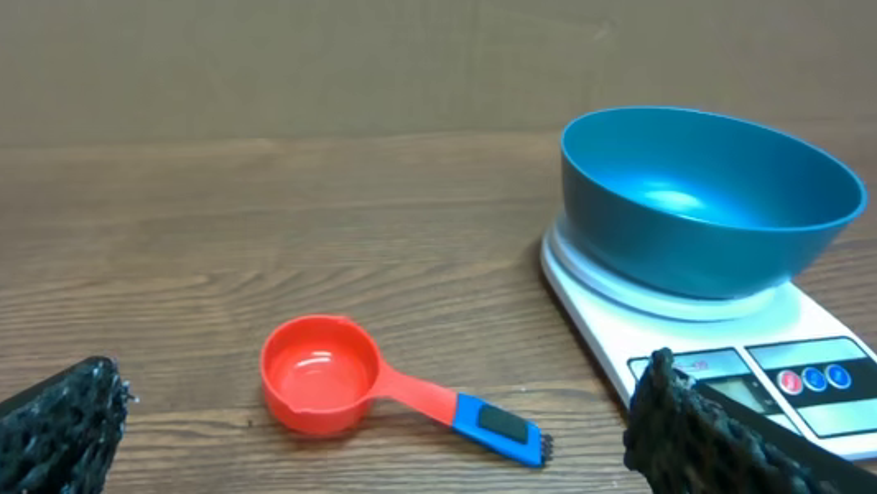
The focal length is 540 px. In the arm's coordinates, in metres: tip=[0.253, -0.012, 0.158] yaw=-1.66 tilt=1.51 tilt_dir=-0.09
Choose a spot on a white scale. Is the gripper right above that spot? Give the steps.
White scale: pixel (779, 371)
Going straight down, the gripper lands: below the picture
Error right in the picture: about 0.220 m
Error up in the picture: about 0.141 m
Picture right, in the arm's axes = (cos(yaw), sin(yaw)) = (cos(-1.66), sin(-1.66)) = (-0.089, -0.996)
Picture up, in the arm's axes = (-sin(yaw), cos(yaw)) = (0.996, -0.089)
Move = error right * picture right + error up * picture up = 0.220 * (-0.089, -0.996) + 0.141 * (0.996, -0.089) = (0.121, -0.232) m
Target = tip + move = (0.253, -0.012) + (0.121, -0.232) = (0.374, -0.244) m
Length of the move = sqrt(0.121^2 + (-0.232)^2) = 0.262 m
Lined up (within 0.02 m)? 0.262 >= 0.02, so no
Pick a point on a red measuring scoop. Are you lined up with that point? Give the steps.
Red measuring scoop: pixel (326, 376)
Going straight down, the gripper lands: below the picture
Error right in the picture: about -0.028 m
Error up in the picture: about 0.143 m
Picture right, in the arm's axes = (cos(yaw), sin(yaw)) = (cos(-1.66), sin(-1.66)) = (-0.089, -0.996)
Picture up, in the arm's axes = (-sin(yaw), cos(yaw)) = (0.996, -0.089)
Move = error right * picture right + error up * picture up = -0.028 * (-0.089, -0.996) + 0.143 * (0.996, -0.089) = (0.145, 0.015) m
Target = tip + move = (0.253, -0.012) + (0.145, 0.015) = (0.398, 0.003) m
Length of the move = sqrt(0.145^2 + 0.015^2) = 0.146 m
Lined up (within 0.02 m)? 0.146 >= 0.02, so no
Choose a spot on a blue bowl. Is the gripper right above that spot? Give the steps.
Blue bowl: pixel (711, 201)
Going straight down, the gripper lands: below the picture
Error right in the picture: about 0.244 m
Error up in the picture: about 0.274 m
Picture right, in the arm's axes = (cos(yaw), sin(yaw)) = (cos(-1.66), sin(-1.66)) = (-0.089, -0.996)
Picture up, in the arm's axes = (-sin(yaw), cos(yaw)) = (0.996, -0.089)
Move = error right * picture right + error up * picture up = 0.244 * (-0.089, -0.996) + 0.274 * (0.996, -0.089) = (0.251, -0.267) m
Target = tip + move = (0.253, -0.012) + (0.251, -0.267) = (0.504, -0.279) m
Length of the move = sqrt(0.251^2 + (-0.267)^2) = 0.366 m
Lined up (within 0.02 m)? 0.366 >= 0.02, so no
